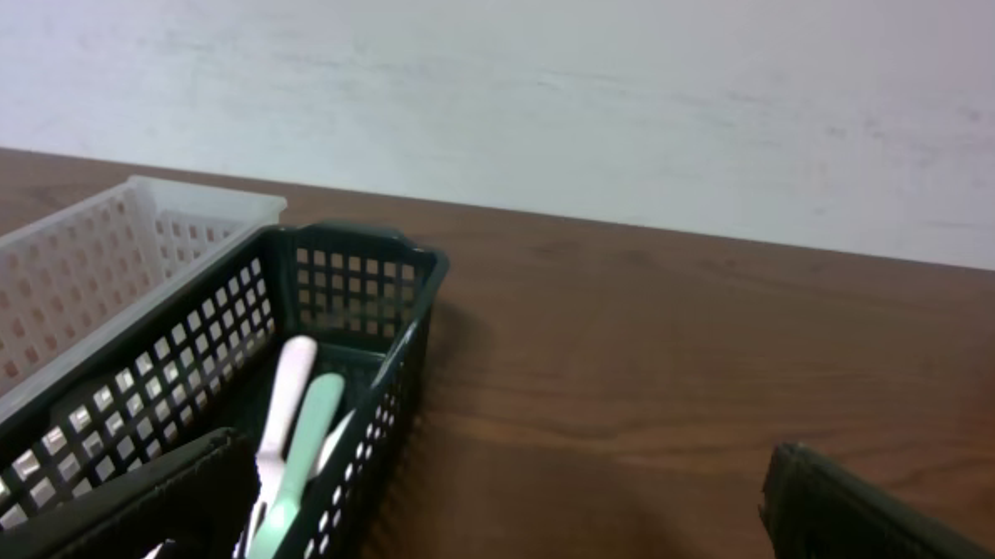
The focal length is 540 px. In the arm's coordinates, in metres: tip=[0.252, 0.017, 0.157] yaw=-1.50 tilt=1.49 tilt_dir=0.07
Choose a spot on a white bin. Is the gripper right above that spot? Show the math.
White bin: at (74, 274)
Going straight down, the gripper lands: below the image
Gap right in the image ≈ -0.286 m
Gap up in the image ≈ 0.245 m
Image right, in the arm's axes = (cos(yaw), sin(yaw)) = (cos(-1.50), sin(-1.50)) = (0.071, -0.997)
Image up, in the arm's axes = (-sin(yaw), cos(yaw)) = (0.997, 0.071)
Move = gap right × image right + gap up × image up = -0.286 × (0.071, -0.997) + 0.245 × (0.997, 0.071) = (0.224, 0.303) m
Goal = tip + move = (0.252, 0.017) + (0.224, 0.303) = (0.476, 0.320) m
Length of the move = √(0.224² + 0.303²) = 0.377 m
Lined up (within 0.02 m)? 0.377 ≥ 0.02, so no
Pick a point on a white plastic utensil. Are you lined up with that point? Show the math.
White plastic utensil: at (301, 347)
Going straight down, the gripper lands: below the image
Gap right in the image ≈ -0.141 m
Gap up in the image ≈ 0.243 m
Image right, in the arm's axes = (cos(yaw), sin(yaw)) = (cos(-1.50), sin(-1.50)) = (0.071, -0.997)
Image up, in the arm's axes = (-sin(yaw), cos(yaw)) = (0.997, 0.071)
Move = gap right × image right + gap up × image up = -0.141 × (0.071, -0.997) + 0.243 × (0.997, 0.071) = (0.232, 0.158) m
Goal = tip + move = (0.252, 0.017) + (0.232, 0.158) = (0.484, 0.175) m
Length of the move = √(0.232² + 0.158²) = 0.281 m
Lined up (within 0.02 m)? 0.281 ≥ 0.02, so no
